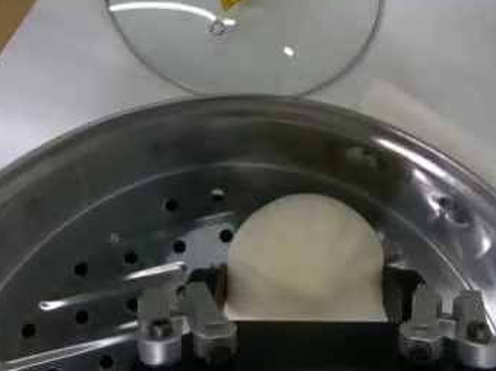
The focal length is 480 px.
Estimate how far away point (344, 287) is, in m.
0.217
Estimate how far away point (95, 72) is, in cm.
44.0
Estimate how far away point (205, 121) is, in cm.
20.4
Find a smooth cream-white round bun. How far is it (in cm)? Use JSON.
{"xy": [303, 257], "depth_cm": 22.3}
